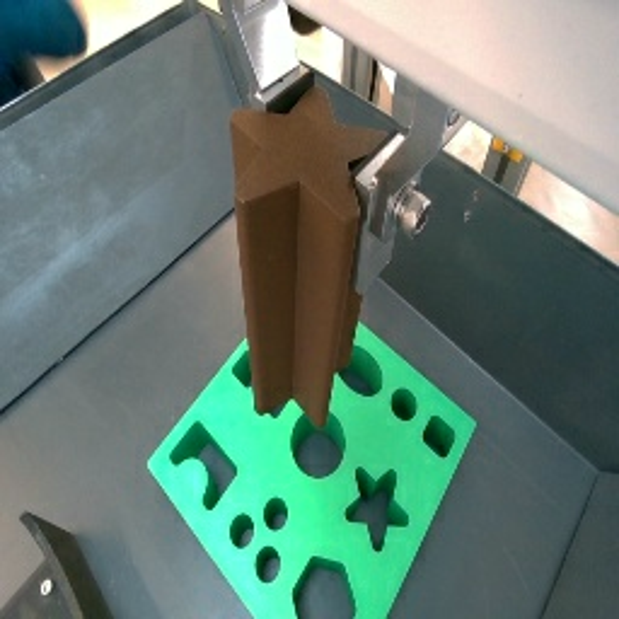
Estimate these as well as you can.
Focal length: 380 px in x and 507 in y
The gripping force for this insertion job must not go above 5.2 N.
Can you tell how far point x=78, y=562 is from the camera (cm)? Along the camera's viewing axis, point x=78, y=562 is 35.2 cm out.
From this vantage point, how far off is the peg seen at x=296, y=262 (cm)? Looking through the camera, the peg seen at x=296, y=262 is about 13.1 cm away.
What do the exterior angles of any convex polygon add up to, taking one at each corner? They always add up to 360 degrees.
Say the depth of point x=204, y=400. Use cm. From where the picture was taken, point x=204, y=400 is about 38.7 cm away.
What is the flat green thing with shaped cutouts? A board with shaped holes
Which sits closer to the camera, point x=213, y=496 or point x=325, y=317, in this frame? In this photo, of point x=213, y=496 and point x=325, y=317, the one closer to the camera is point x=325, y=317.
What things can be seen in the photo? Brown star-shaped peg, green board with holes, metal gripper fingers, grey bin, black bracket
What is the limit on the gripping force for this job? The gripping force must not go above 5.2 N.
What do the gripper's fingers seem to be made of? Metal
